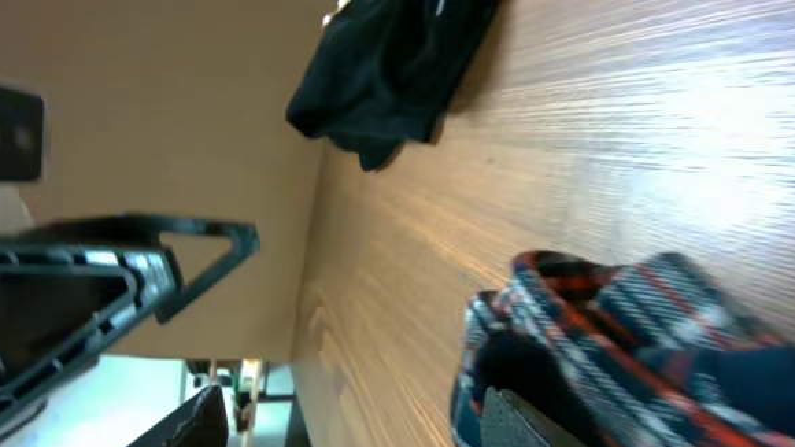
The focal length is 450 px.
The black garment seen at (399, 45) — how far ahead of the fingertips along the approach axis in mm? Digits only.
328
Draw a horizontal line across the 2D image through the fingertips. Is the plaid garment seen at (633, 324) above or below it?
above
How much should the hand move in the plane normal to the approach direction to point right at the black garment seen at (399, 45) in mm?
26 right, 69 up
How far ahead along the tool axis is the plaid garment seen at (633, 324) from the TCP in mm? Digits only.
39
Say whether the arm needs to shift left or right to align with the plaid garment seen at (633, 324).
right
